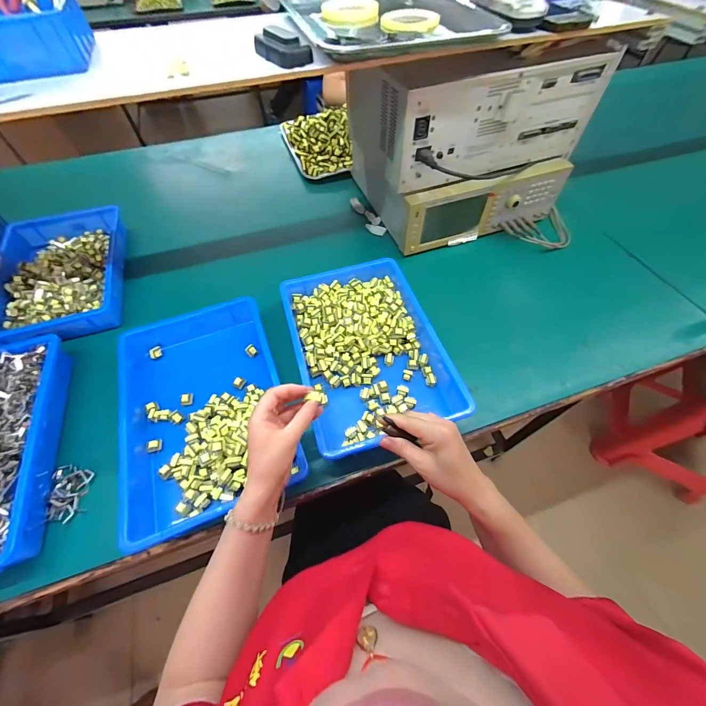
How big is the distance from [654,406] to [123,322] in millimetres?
1596

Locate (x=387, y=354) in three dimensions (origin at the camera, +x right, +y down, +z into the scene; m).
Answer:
(0.063, 0.002, 0.577)

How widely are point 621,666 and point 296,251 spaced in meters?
0.88

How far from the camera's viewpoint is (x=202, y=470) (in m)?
0.47

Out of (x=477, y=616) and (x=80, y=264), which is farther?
(x=80, y=264)

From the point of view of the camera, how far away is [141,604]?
3.335 feet

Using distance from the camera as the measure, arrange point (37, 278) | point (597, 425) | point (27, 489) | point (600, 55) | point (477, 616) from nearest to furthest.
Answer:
point (477, 616) → point (27, 489) → point (600, 55) → point (37, 278) → point (597, 425)

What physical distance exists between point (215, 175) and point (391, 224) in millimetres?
644

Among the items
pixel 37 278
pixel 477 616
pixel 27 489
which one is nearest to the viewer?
pixel 477 616

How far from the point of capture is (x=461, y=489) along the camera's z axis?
33.6 cm

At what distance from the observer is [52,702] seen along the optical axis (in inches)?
33.40

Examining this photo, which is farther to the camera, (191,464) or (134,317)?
(134,317)

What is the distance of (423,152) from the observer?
580mm

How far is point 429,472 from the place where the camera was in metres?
0.34

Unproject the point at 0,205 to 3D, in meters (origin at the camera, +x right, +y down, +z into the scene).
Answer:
(-1.095, -0.458, 0.976)

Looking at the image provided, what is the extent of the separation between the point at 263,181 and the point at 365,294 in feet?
2.08

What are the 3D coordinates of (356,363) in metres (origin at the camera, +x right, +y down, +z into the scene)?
(0.007, 0.019, 0.566)

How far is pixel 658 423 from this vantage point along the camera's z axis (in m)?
1.03

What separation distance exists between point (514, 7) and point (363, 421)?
0.68m

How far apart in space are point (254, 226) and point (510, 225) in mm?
763

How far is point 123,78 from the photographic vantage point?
0.98 meters

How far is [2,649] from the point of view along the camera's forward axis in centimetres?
84.6

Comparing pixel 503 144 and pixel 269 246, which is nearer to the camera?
pixel 503 144
